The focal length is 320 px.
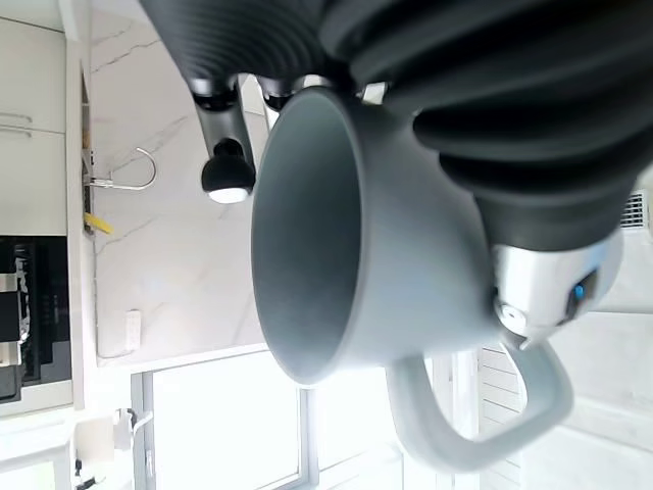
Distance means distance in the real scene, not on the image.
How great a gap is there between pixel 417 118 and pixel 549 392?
9.8 centimetres

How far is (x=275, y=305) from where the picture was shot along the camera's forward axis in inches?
5.27

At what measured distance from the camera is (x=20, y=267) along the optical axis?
109.2cm

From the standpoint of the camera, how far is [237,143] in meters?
0.122

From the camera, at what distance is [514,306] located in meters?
0.079

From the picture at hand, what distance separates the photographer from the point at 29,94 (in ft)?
3.690

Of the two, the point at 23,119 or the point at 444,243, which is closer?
the point at 444,243

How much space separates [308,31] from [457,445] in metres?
0.103

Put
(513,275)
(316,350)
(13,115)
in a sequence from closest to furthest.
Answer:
1. (513,275)
2. (316,350)
3. (13,115)

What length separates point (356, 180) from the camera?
124mm

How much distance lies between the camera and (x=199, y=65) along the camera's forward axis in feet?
0.256

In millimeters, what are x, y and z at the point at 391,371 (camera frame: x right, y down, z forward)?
(17, 32, 91)

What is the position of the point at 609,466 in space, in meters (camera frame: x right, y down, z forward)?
(1.213, 0.893, 1.349)

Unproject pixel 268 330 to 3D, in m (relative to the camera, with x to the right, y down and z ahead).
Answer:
(-0.026, 0.028, 0.129)

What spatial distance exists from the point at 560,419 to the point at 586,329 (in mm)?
1699

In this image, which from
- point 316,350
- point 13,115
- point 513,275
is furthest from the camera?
point 13,115

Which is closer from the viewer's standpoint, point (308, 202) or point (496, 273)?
point (496, 273)

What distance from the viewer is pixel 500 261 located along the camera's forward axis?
74 mm

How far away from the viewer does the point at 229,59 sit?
0.072 meters

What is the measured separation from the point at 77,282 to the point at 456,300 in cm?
140.2

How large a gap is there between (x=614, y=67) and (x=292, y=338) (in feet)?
0.372

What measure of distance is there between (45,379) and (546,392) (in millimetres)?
1525

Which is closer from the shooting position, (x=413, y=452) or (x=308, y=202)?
(x=413, y=452)
